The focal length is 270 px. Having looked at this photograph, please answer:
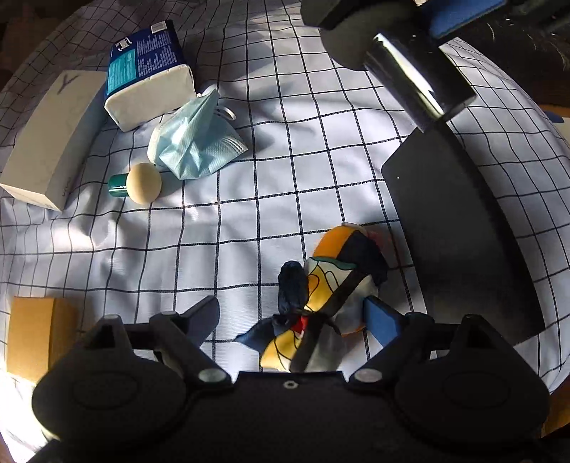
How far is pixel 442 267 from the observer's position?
144 mm

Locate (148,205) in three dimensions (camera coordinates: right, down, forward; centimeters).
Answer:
(-13.6, -2.8, 22.6)

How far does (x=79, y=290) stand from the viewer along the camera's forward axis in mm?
190

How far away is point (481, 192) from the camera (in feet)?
0.41

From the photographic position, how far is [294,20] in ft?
1.05

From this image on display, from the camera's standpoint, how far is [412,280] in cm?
17.2

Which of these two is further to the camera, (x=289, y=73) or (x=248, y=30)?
(x=248, y=30)

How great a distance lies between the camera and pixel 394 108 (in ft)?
0.79

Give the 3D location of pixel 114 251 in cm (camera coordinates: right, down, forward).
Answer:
(-16.1, 1.6, 20.3)

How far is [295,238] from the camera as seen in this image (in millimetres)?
207

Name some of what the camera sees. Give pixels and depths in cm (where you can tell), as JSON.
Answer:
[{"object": "tan cardboard box", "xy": [35, 334]}, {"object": "crumpled blue face mask", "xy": [196, 142], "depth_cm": 20.9}, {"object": "checked sheet", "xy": [249, 221], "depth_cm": 22.0}, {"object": "white box", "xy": [49, 139]}, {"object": "blue tissue pack", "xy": [149, 75], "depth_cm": 20.4}]

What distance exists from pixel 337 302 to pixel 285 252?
0.268 feet

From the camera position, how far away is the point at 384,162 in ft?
0.68

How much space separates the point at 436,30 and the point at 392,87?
0.03m

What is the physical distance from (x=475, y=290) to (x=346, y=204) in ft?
0.41

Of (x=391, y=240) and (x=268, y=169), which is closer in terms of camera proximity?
(x=391, y=240)

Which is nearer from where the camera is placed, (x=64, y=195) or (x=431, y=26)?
(x=431, y=26)

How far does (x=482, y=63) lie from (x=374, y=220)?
1.127 feet
